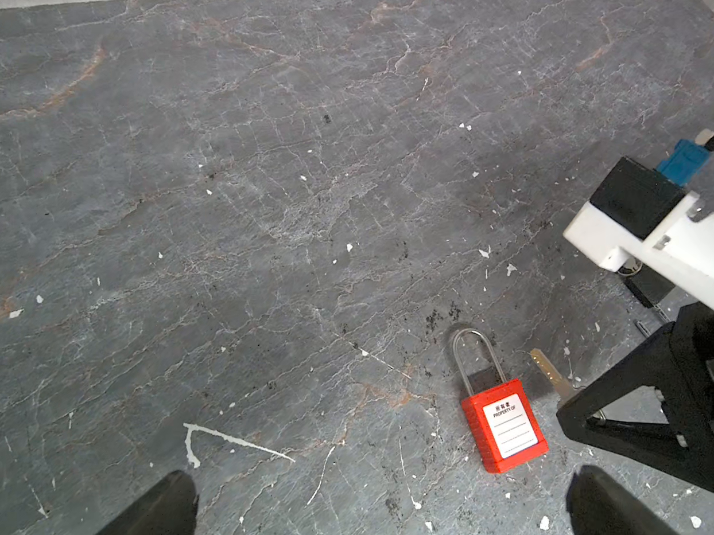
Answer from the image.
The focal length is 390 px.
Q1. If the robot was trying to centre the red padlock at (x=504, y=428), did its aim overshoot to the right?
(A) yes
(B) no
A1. B

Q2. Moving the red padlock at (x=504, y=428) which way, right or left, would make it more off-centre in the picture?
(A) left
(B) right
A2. B

